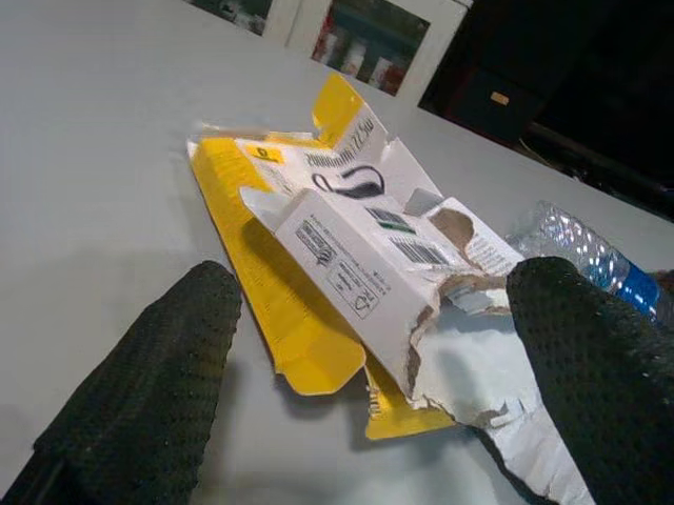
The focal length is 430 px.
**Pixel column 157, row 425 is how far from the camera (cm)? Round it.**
It's about 6 centimetres away.

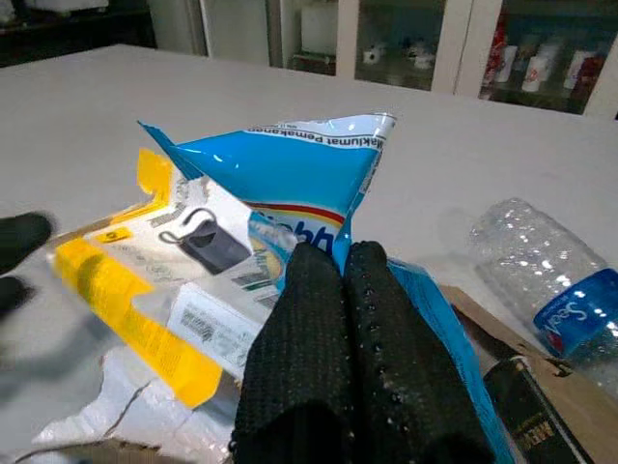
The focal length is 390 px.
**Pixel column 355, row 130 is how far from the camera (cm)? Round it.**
It's about 10 centimetres away.

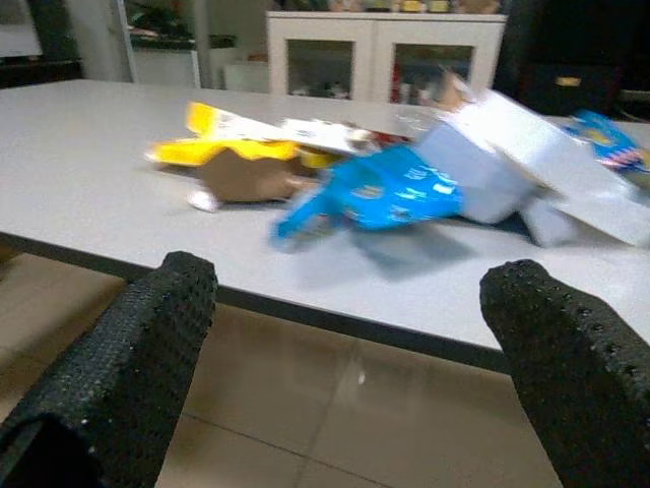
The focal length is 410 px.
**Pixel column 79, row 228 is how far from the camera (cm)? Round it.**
It's about 33 centimetres away.

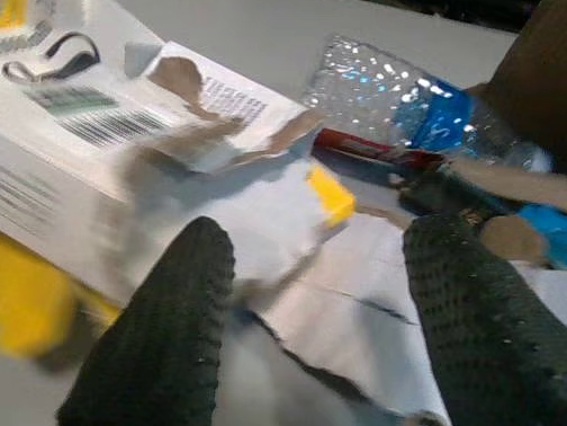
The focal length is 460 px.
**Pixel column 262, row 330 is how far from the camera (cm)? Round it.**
It's about 15 centimetres away.

